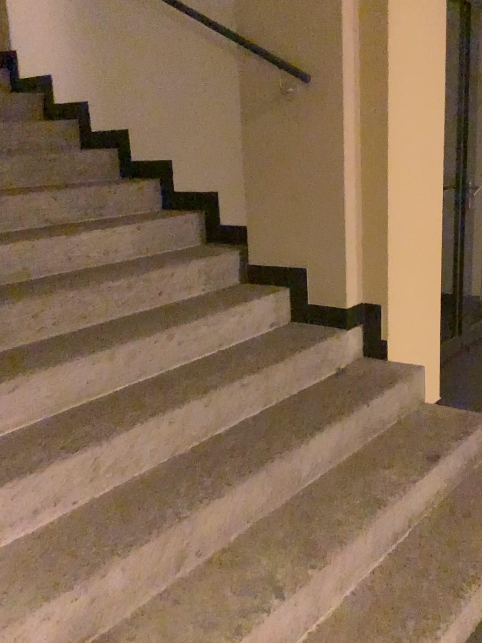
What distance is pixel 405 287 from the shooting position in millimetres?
3275

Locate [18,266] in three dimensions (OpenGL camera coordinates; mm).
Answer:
(-850, 210, -2830)

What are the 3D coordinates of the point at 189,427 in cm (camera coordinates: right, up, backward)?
(-17, -35, -241)

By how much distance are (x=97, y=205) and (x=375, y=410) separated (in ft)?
5.36

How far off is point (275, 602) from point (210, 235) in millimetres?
2076

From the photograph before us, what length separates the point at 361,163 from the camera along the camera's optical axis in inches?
119

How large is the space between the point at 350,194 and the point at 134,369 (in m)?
1.15

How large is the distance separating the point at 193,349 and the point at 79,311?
0.45 meters

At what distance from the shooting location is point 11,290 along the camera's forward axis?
9.13 ft

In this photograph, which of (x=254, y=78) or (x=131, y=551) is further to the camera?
(x=254, y=78)

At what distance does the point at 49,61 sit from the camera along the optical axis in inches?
164

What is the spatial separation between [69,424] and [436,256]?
208cm

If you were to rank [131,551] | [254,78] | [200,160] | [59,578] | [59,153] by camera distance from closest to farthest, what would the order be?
[59,578] < [131,551] < [254,78] < [200,160] < [59,153]

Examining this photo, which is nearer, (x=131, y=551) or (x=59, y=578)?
(x=59, y=578)

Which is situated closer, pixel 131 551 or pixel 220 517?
pixel 131 551

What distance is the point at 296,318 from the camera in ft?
10.7

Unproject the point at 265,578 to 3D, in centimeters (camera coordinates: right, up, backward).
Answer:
(7, -69, -196)

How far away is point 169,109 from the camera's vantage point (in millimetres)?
3662

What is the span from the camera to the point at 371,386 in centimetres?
292

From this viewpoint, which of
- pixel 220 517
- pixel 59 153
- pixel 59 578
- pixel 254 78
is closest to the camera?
pixel 59 578

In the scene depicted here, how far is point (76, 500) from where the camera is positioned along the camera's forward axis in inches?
81.8

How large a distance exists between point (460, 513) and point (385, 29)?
1879 mm

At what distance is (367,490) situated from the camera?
7.87 feet
